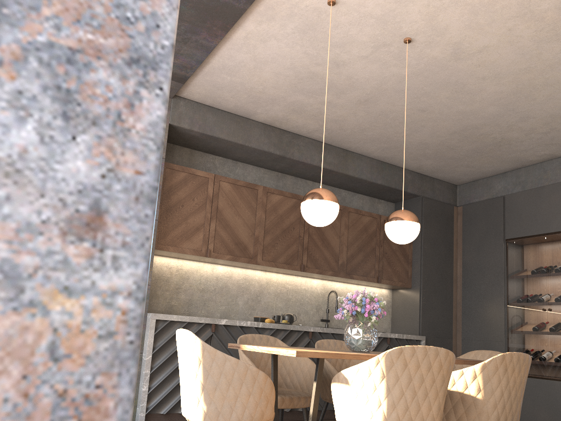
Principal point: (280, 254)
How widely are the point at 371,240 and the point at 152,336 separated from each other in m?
2.97

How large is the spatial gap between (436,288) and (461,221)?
1.03 m

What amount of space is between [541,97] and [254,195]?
9.30 feet

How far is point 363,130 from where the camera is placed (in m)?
5.18

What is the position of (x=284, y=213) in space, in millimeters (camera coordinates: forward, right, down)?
(5339, 39, -456)

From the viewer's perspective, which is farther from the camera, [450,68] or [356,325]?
[450,68]

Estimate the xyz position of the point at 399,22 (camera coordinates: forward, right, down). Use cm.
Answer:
(340, 83, -163)

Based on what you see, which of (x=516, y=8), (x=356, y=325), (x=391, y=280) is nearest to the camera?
(x=356, y=325)

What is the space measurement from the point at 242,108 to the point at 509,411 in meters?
3.64

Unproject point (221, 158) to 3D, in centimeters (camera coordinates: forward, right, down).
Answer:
(540, -66, -108)

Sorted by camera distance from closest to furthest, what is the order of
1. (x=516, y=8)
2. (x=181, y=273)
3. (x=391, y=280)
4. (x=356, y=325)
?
(x=356, y=325)
(x=516, y=8)
(x=181, y=273)
(x=391, y=280)

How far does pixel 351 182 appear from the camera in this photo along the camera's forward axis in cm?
598

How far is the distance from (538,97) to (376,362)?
3380 millimetres

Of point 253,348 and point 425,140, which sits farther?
point 425,140

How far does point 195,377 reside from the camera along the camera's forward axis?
2.31 meters

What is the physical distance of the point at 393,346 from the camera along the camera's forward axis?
5.67 m

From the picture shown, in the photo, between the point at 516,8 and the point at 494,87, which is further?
the point at 494,87

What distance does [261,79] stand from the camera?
429 centimetres

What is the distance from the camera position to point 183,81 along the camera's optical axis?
431 cm

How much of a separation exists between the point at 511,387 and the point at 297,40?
2810mm

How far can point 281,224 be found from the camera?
17.4 feet

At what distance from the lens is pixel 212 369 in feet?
7.49

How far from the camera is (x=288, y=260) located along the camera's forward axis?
5.30 metres
